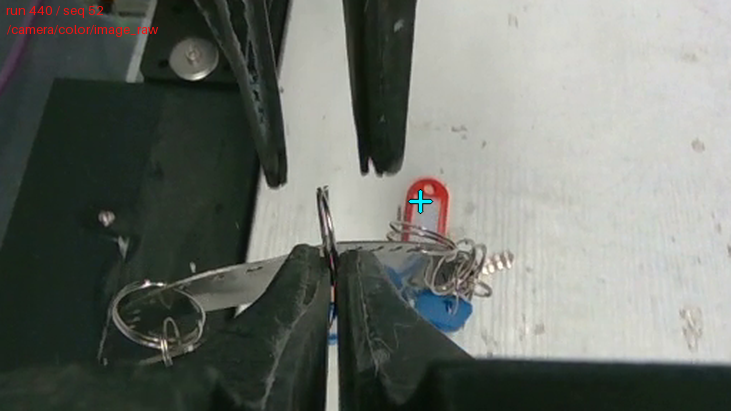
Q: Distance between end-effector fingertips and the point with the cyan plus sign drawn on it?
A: ~19.1 centimeters
